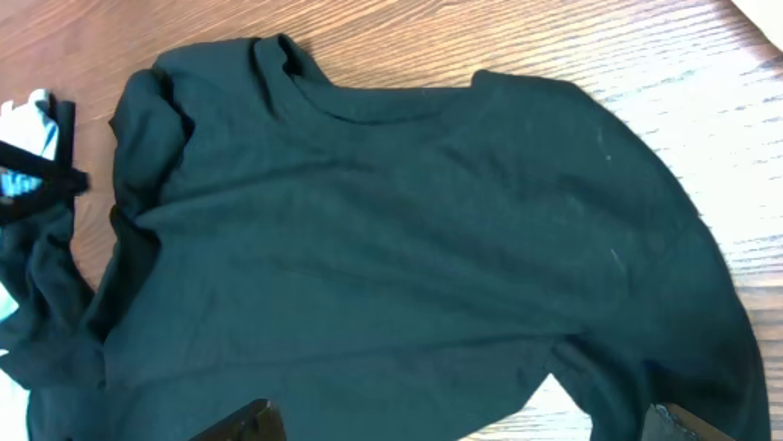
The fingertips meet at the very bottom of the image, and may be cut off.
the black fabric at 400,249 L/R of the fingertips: Left.
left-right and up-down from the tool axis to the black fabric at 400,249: 4.5 cm left, 7.5 cm down.
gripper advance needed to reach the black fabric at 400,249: 24.7 cm.
